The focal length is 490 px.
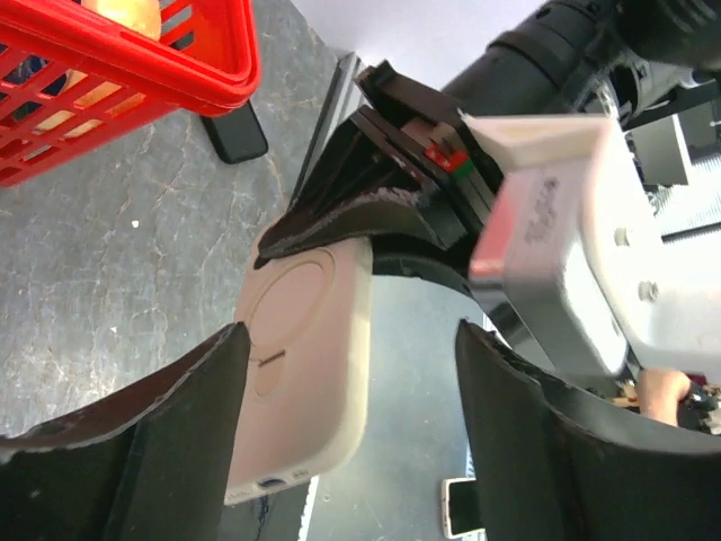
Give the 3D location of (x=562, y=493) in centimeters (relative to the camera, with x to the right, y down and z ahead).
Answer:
(3.0, 3.4, 7.3)

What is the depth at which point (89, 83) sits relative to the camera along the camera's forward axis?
22.4 centimetres

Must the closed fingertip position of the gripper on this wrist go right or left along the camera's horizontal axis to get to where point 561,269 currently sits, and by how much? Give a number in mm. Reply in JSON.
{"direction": "right", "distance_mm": 44}

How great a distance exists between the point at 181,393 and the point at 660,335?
4.26 inches

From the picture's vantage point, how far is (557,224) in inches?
4.21

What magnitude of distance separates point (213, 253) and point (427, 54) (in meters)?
0.54

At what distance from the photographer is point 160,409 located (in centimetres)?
8.2

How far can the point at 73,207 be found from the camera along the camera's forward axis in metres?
0.40

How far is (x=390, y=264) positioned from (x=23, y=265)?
30.6 centimetres

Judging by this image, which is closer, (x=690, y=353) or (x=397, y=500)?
(x=690, y=353)

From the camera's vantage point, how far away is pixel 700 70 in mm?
148

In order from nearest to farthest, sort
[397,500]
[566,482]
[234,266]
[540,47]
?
[566,482] < [540,47] < [234,266] < [397,500]

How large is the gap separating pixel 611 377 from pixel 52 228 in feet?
1.34

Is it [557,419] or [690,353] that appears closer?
[557,419]

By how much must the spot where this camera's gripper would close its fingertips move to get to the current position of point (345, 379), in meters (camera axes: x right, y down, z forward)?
(-0.002, 0.015, 0.004)

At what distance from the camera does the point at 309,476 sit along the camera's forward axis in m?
0.15

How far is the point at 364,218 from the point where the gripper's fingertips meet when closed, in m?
0.05

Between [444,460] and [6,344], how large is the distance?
613mm

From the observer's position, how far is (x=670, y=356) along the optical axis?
115 millimetres

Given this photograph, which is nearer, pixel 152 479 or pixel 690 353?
pixel 152 479

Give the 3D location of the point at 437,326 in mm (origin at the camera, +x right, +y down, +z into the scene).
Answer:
(132, 96, 838)

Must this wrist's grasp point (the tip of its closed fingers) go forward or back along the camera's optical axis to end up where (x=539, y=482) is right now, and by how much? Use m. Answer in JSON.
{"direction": "back", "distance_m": 0.068}

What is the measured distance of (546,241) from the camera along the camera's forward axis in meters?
0.11

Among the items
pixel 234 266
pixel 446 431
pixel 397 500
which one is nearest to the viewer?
pixel 234 266

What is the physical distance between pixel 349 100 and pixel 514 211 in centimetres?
72.0

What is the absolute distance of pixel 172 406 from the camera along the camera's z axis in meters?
0.09

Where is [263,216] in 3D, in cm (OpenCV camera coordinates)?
(-11.4, -6.3, 57.0)
